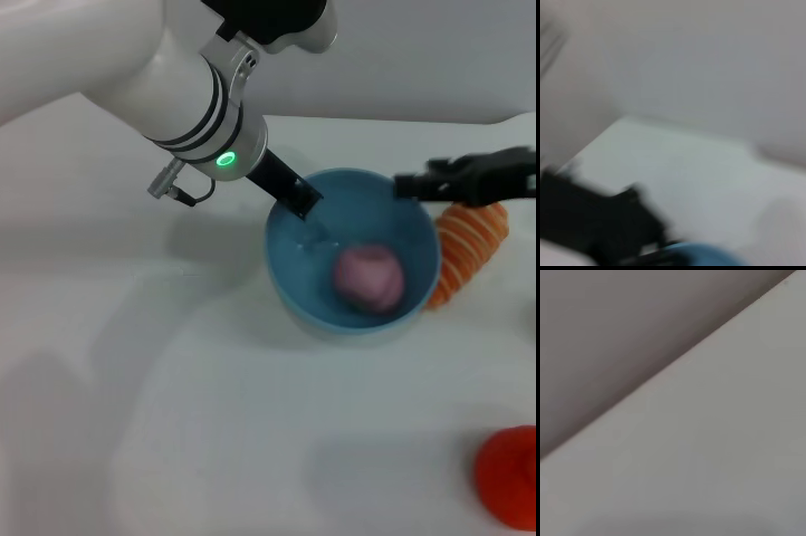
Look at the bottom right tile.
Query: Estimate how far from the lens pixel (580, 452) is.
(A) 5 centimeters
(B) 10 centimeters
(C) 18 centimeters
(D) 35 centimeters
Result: (D)
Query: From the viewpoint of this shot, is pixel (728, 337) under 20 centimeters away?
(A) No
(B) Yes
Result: (A)
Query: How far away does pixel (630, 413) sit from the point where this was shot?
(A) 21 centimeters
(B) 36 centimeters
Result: (B)
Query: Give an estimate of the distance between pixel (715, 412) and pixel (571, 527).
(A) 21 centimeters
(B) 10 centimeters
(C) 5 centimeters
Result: (B)
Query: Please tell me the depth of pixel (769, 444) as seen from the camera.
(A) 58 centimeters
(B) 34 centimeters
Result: (B)
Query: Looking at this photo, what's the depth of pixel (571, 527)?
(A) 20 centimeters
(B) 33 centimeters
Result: (B)
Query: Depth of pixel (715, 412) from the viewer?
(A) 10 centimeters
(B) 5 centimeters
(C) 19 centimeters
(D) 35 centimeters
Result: (D)
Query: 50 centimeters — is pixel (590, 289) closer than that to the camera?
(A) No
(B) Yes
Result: (B)
